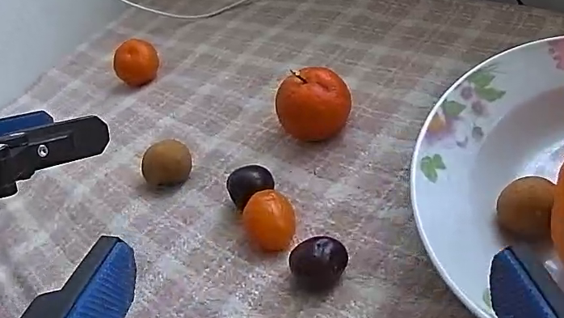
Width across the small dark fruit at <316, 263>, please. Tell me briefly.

The small dark fruit at <316, 263> measures 0.023 metres across.

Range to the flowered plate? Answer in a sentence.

Judging by eye, the flowered plate is 0.225 metres from the camera.

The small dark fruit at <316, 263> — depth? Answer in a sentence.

The z-distance from the camera to the small dark fruit at <316, 263> is 0.194 metres.

